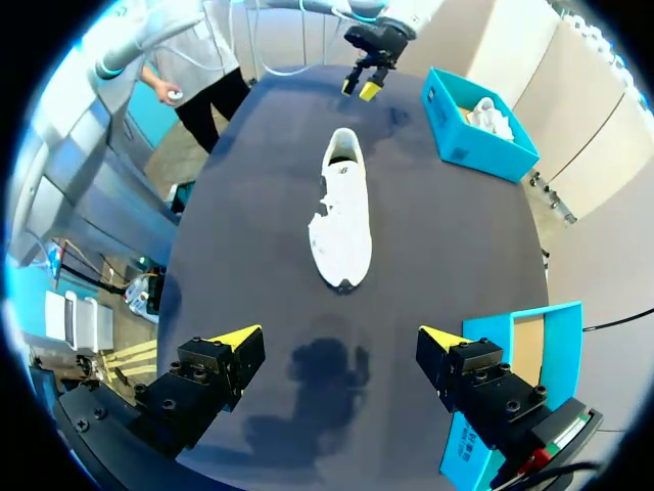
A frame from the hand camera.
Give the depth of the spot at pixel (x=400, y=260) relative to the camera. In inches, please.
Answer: around 15.9 inches
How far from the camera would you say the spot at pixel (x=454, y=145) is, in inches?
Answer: around 17.3 inches
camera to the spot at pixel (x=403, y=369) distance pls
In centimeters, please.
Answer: around 33.5 centimeters
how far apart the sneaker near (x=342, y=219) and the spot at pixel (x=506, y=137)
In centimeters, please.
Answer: around 59.1 centimeters
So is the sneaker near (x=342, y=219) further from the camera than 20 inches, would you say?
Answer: no
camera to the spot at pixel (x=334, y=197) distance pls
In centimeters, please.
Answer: around 34.1 centimeters
